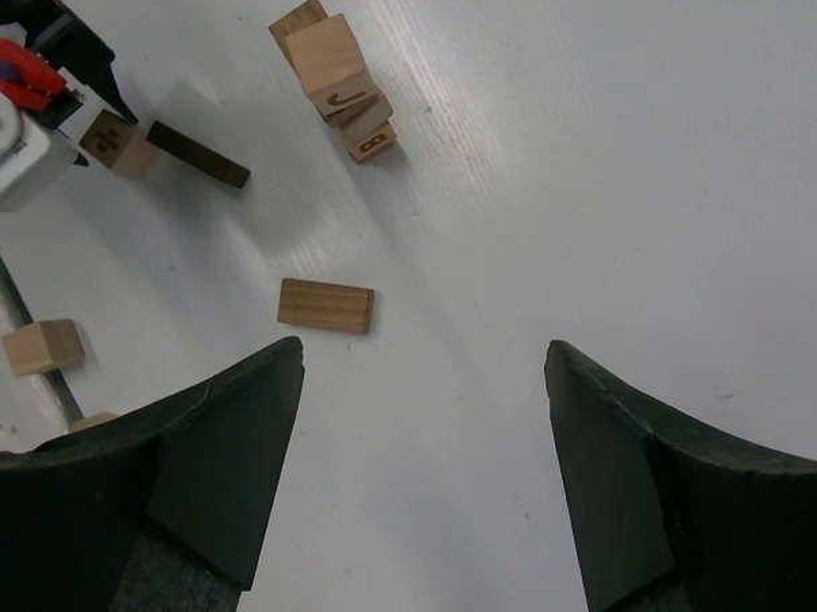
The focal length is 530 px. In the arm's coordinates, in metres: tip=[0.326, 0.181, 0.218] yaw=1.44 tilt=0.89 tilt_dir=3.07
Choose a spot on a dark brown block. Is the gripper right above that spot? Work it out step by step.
Dark brown block: pixel (165, 138)
Going straight down, the gripper lands at: (458, 315)
Error right in the image ≈ -0.188 m
Error up in the image ≈ 0.115 m
Image right, in the arm's axes = (cos(yaw), sin(yaw)) = (cos(1.44), sin(1.44)) = (0.130, 0.991)
Image up, in the arm's axes = (-sin(yaw), cos(yaw)) = (-0.991, 0.130)
Move = error right × image right + error up × image up = -0.188 × (0.130, 0.991) + 0.115 × (-0.991, 0.130) = (-0.138, -0.171) m
Goal = tip + move = (0.326, 0.181) + (-0.138, -0.171) = (0.188, 0.010) m
Length of the move = √((-0.138)² + (-0.171)²) = 0.220 m
Lined up (within 0.02 m)? 0.220 ≥ 0.02, so no
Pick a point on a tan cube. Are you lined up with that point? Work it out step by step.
Tan cube: pixel (42, 347)
Going straight down, the gripper lands at: (458, 315)
Error right in the image ≈ -0.273 m
Error up in the image ≈ -0.022 m
Image right, in the arm's axes = (cos(yaw), sin(yaw)) = (cos(1.44), sin(1.44)) = (0.130, 0.991)
Image up, in the arm's axes = (-sin(yaw), cos(yaw)) = (-0.991, 0.130)
Move = error right × image right + error up × image up = -0.273 × (0.130, 0.991) + (-0.022) × (-0.991, 0.130) = (-0.014, -0.273) m
Goal = tip + move = (0.326, 0.181) + (-0.014, -0.273) = (0.312, -0.092) m
Length of the move = √((-0.014)² + (-0.273)²) = 0.273 m
Lined up (within 0.02 m)? 0.273 ≥ 0.02, so no
